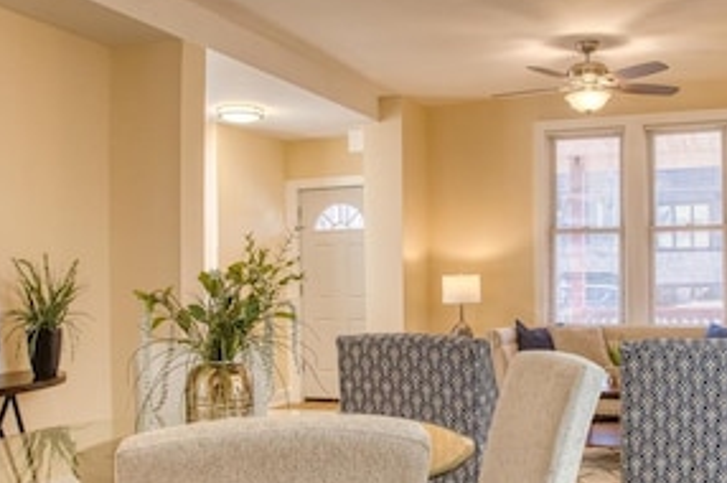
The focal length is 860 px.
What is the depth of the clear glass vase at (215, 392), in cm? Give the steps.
Endpoints: (183, 392), (254, 392)
Actual size ≈ 18.3 cm
Size in the image = 254 − 183 = 71 px
Distance = focal length × actual size ÷ size in the image = 860 × 18.3 ÷ 71 = 221.7 cm
